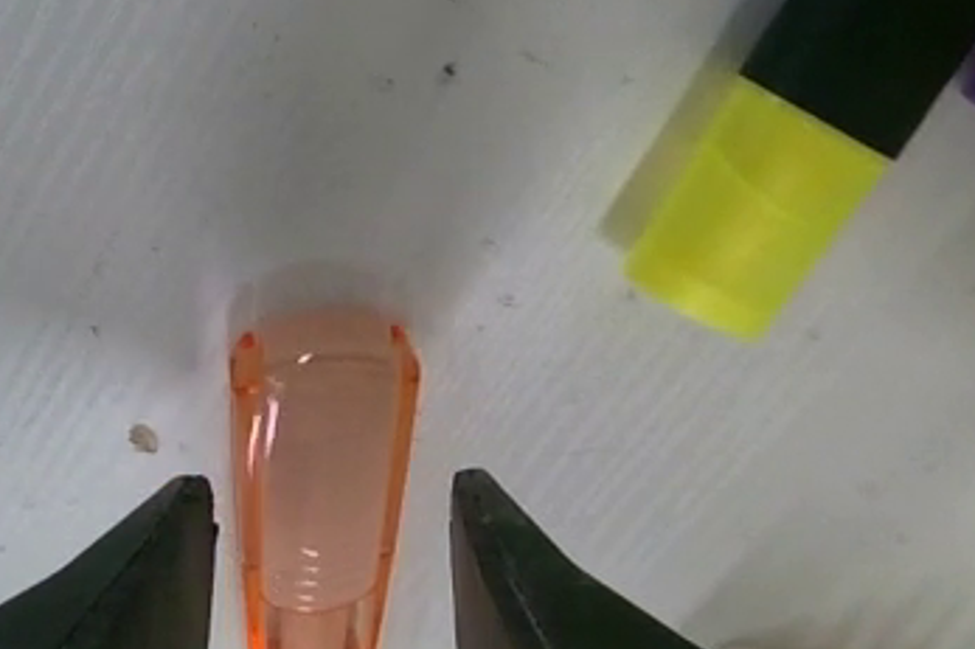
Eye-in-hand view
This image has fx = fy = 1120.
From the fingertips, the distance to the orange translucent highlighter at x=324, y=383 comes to 0.7 in.
